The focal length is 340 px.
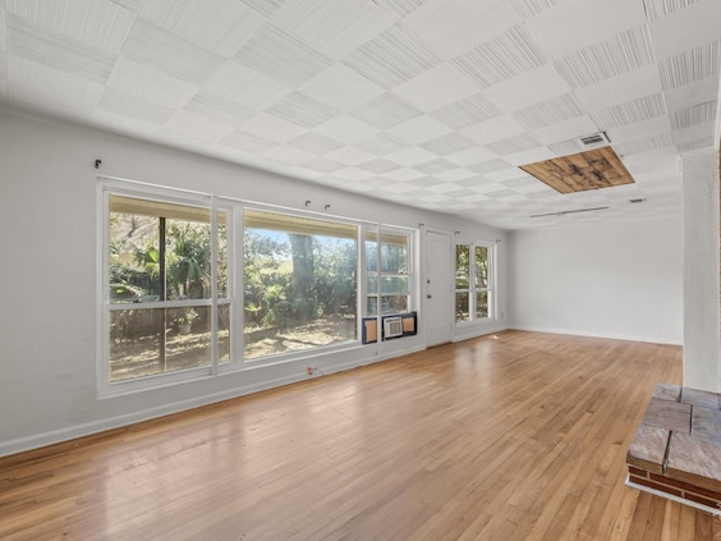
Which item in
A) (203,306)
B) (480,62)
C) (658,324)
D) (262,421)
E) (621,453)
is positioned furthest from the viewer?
(658,324)

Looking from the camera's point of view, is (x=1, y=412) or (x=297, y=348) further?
(x=297, y=348)

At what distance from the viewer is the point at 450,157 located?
3.58m

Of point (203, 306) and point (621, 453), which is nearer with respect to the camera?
point (621, 453)

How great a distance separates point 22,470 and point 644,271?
9568 mm

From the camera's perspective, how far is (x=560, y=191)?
188 inches

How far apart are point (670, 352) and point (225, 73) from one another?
7821 millimetres

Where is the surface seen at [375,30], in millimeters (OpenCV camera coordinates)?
(83, -1273, 1794)

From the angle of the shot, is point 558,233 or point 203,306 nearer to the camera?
point 203,306

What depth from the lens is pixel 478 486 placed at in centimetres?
211

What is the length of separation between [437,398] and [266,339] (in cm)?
218

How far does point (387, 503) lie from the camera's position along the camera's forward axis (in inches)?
78.0

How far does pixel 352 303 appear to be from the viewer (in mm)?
5316

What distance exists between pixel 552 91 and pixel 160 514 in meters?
3.61

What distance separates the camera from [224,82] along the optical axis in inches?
91.1

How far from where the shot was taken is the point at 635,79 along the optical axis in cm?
214

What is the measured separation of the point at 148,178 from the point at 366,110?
2.22 metres

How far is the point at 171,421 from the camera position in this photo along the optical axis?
326 centimetres

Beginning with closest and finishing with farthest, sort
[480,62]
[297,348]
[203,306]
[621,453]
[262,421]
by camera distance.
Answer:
[480,62], [621,453], [262,421], [203,306], [297,348]

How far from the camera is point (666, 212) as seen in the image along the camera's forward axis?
20.3ft

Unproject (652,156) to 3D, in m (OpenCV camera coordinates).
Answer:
(3.08, -1.20, 3.42)

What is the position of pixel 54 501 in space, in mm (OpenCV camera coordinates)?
(-1829, 1388, 2123)

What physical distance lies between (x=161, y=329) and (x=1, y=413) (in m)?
1.19
